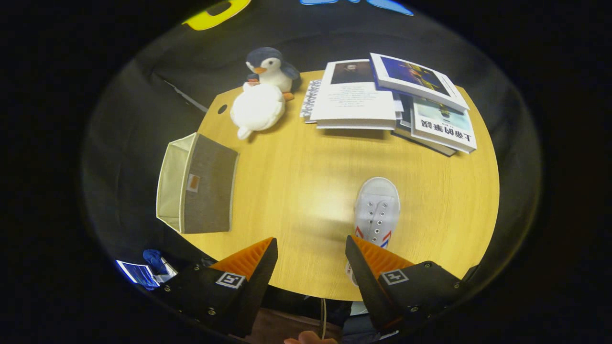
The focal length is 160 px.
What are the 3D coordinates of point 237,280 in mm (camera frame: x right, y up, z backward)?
(-41, -66, -63)

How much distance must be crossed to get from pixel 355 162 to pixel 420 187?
16.5 cm

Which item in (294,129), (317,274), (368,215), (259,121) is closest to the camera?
(368,215)

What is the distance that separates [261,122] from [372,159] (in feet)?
0.953

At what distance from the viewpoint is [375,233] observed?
0.817 ft

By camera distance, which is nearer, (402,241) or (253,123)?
(402,241)

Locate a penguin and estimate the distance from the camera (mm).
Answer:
[271,67], 297 mm

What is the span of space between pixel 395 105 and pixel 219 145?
44.5 centimetres

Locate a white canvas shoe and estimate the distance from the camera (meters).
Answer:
(377, 210), 0.260 meters

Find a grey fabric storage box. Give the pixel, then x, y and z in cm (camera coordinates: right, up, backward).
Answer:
(198, 184), at (-26.5, -1.6, -30.0)

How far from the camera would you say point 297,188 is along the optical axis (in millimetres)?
365

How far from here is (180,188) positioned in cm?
38.4

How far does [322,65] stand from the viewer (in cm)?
44.4

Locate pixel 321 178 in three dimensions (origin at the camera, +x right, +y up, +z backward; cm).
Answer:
(2.2, -0.2, -35.4)

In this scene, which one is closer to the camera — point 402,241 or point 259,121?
point 402,241

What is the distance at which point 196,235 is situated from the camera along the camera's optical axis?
0.432m

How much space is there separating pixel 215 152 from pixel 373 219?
0.410m

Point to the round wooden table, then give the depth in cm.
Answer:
[306, 191], 35.7 cm

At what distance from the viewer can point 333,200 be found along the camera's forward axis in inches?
13.20

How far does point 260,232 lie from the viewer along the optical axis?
365mm

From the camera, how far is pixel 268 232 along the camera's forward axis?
1.177ft
